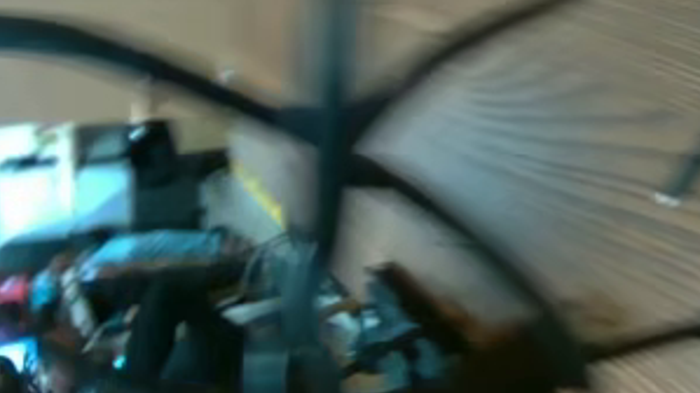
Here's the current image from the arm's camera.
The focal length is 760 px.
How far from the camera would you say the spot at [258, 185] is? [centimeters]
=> Approx. 88.4 cm.
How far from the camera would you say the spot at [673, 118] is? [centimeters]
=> Approx. 33.0 cm.
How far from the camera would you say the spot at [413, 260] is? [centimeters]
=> Approx. 57.3 cm.
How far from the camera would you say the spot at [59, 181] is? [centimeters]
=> Approx. 360.7 cm.
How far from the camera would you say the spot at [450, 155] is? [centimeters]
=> Approx. 50.4 cm.
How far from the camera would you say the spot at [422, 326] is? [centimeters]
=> Approx. 53.0 cm.
